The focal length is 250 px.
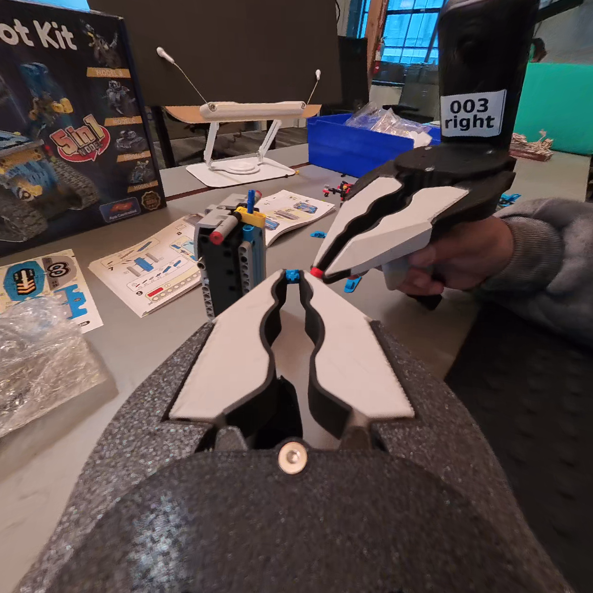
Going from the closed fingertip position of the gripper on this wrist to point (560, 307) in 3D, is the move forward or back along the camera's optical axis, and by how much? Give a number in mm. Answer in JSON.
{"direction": "forward", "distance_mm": 67}

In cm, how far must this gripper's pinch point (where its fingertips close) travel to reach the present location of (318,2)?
64.3

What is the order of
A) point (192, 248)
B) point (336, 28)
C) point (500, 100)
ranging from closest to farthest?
point (500, 100)
point (192, 248)
point (336, 28)

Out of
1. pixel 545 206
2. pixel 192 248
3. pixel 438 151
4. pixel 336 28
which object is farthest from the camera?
pixel 336 28

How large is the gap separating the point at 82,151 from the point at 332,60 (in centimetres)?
51.8

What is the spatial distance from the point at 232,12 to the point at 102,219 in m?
0.394

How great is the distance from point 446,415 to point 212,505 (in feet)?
0.188

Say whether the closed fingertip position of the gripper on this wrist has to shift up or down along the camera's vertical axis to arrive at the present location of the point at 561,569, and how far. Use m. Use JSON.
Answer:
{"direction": "down", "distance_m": 0.145}

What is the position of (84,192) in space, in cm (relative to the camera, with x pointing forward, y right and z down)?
(33.3, -28.4, -13.9)

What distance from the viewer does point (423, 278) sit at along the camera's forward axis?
209mm

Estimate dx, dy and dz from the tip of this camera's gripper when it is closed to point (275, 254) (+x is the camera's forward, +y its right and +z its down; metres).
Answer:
(0.192, -0.029, -0.044)

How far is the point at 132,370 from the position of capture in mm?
205

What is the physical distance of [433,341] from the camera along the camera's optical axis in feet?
0.806

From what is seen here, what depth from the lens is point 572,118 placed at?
960 mm

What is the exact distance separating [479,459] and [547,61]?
729.8 cm

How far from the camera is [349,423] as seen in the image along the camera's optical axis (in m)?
0.067

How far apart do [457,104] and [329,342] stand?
0.197 m

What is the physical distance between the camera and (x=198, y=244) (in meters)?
0.177

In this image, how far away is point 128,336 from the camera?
0.754 ft

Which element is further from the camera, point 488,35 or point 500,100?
point 500,100

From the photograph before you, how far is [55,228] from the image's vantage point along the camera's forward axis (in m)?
0.329

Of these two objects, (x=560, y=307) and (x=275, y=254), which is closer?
(x=560, y=307)

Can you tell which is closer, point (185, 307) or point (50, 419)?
point (50, 419)

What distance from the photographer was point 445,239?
0.560 ft

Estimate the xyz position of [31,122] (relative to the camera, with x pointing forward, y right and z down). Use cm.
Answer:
(26.6, -28.3, -18.6)

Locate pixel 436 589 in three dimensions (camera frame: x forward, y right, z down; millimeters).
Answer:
(37, 21, 43)

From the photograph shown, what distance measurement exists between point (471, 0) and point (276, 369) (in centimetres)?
25.7
